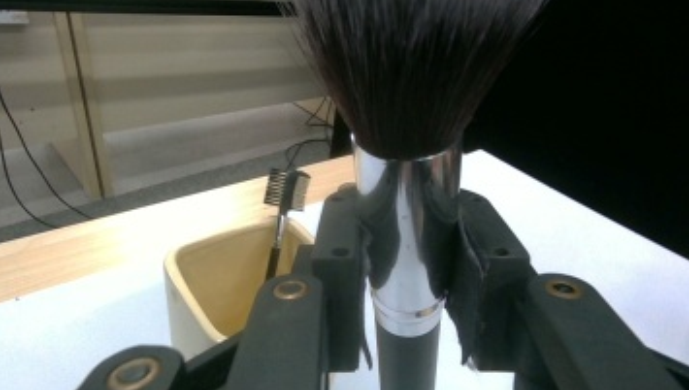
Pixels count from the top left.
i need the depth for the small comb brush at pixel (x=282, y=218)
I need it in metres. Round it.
0.26 m.
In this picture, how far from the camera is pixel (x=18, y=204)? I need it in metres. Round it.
1.32 m.
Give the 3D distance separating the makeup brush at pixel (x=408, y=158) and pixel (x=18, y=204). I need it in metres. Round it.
1.60 m.
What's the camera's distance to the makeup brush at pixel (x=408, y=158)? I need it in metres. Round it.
0.08 m.
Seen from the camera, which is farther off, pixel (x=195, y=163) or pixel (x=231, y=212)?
Pixel (x=195, y=163).
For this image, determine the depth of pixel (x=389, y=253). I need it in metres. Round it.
0.09 m.
